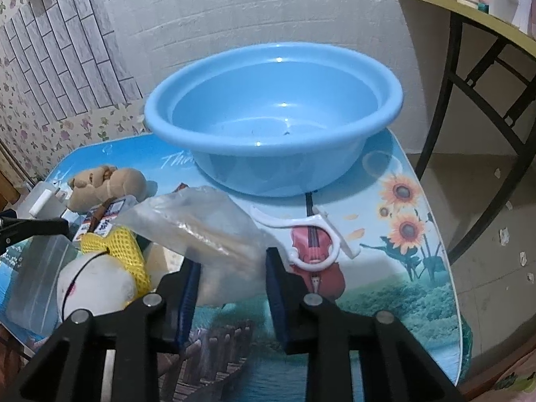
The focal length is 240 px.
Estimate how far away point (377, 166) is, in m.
0.230
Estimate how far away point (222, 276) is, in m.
0.102
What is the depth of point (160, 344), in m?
0.064
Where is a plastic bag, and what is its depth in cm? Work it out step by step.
Pixel: (199, 223)
Edge pixels: (158, 196), (258, 294)
Size in pixels = √((258 - 158)² + (294 - 196)²) = 140 px
True size ≈ 6.7 cm
Distance from the camera = focal length · true size / size in pixels = 240 · 6.7 / 140 = 11.5 cm
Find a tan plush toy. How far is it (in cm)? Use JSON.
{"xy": [92, 185], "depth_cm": 24.1}
